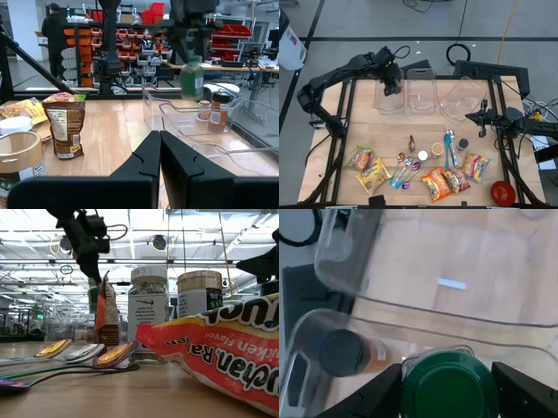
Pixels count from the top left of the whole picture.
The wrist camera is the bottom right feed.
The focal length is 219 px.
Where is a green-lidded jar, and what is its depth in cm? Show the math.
Position in the image: (451, 401)
Opposite edges: (401, 398), (498, 398)
Size in the image = 498 − 401 = 97 px
True size ≈ 4.1 cm
Distance from the camera = focal length × true size / size in the image = 219 × 4.1 / 97 = 9.3 cm
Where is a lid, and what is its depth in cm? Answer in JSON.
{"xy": [409, 410], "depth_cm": 9.2}
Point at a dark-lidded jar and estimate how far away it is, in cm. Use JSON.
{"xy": [342, 351], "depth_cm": 19.7}
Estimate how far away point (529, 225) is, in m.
0.32
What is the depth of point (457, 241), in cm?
32.0
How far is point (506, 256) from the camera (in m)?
0.31
